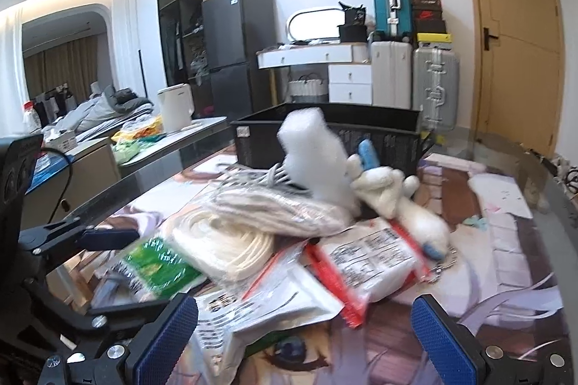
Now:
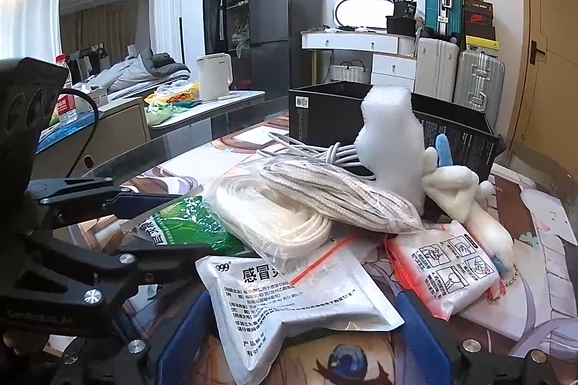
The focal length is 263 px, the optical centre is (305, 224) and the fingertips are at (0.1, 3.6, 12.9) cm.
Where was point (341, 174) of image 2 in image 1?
[273, 194]
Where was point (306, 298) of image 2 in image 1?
[256, 308]
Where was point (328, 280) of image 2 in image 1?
[274, 288]
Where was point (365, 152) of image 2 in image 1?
[293, 171]
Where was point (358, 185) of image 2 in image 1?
[286, 201]
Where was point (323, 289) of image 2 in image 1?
[270, 297]
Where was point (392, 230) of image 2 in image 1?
[323, 234]
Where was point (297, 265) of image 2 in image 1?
[248, 282]
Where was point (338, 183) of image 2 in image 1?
[271, 202]
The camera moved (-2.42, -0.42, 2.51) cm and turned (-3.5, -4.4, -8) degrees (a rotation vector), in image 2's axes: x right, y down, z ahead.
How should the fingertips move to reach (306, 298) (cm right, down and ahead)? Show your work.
Match in image 1: (256, 308)
Lens distortion: too large to triangulate
Depth by eye ~ 10.7 cm
Right of the camera = (x - centre x) * depth / focal length = (306 - 305) * 10.7 / 263 = 0.0 cm
Down from the camera = (y - centre y) * depth / focal length = (298 - 224) * 10.7 / 263 = 3.0 cm
Offset = (right, down, depth) - fingertips = (0.0, 3.0, 10.7) - (0.1, 3.6, 12.9) = (-0.1, -0.6, -2.2) cm
Between the fingers? maybe
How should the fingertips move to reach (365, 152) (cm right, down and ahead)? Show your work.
Match in image 1: (293, 171)
Lens distortion: too large to triangulate
Depth by eye ~ 14.2 cm
Right of the camera ~ 3.4 cm
Down from the camera ~ -4.1 cm
Offset = (right, down, depth) - fingertips = (3.4, -4.1, 14.2) - (0.1, 3.6, 12.9) = (3.3, -7.7, 1.3) cm
Between the fingers? no
